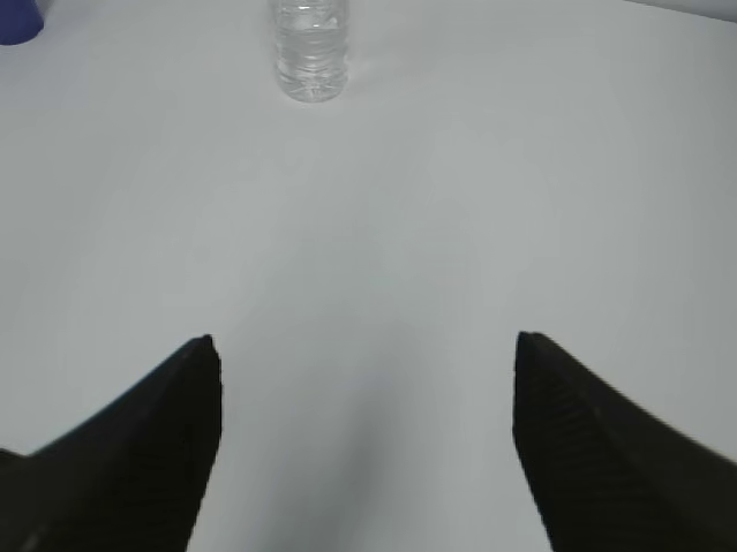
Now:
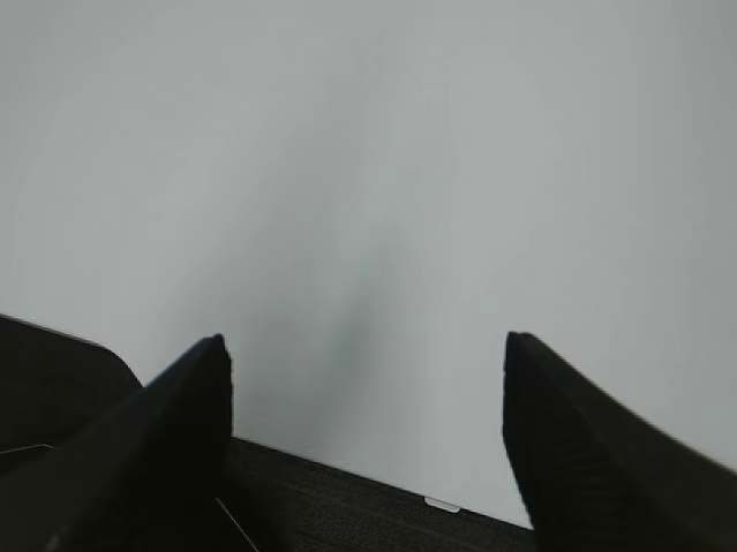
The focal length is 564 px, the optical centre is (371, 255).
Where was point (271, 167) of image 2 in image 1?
[299, 309]
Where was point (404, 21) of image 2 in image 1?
[420, 172]
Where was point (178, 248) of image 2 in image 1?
hidden
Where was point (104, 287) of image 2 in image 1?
hidden
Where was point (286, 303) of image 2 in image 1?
[312, 446]
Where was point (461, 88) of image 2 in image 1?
[476, 231]
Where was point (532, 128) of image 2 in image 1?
[545, 267]
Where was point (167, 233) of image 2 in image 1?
hidden
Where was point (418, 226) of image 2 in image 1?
[440, 364]
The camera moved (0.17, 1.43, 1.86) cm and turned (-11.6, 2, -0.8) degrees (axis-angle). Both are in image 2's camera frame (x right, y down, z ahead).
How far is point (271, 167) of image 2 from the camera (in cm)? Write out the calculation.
In image 1: (299, 309)
Lens distortion: small
With the camera's turn undone = (299, 309) rotated by (11.6, -2, 0.8) degrees = (279, 193)
Parallax in y = 193 - 167 = 26 px
Pixels from centre = 193 - 255 = -62 px
Depth = (focal length * move down - pixels from centre * move ahead) / parallax = (564 * 1.43 - (-62) * 1.86) / 26 = (806.52 - (-115.32)) / 26 = 921.84 / 26 = 35.5 cm
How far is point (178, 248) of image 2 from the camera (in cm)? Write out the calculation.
In image 1: hidden, so can't triangulate
Depth by eye ≈ 33.6 cm
